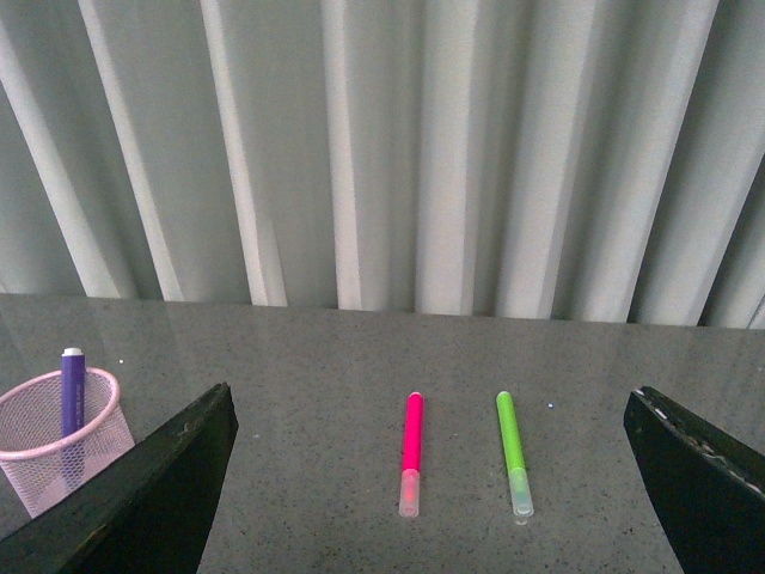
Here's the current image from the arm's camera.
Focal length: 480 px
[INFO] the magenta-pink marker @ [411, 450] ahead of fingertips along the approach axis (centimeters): 21.7
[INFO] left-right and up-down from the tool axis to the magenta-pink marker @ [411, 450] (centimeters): 1.7 right, then 25.9 down
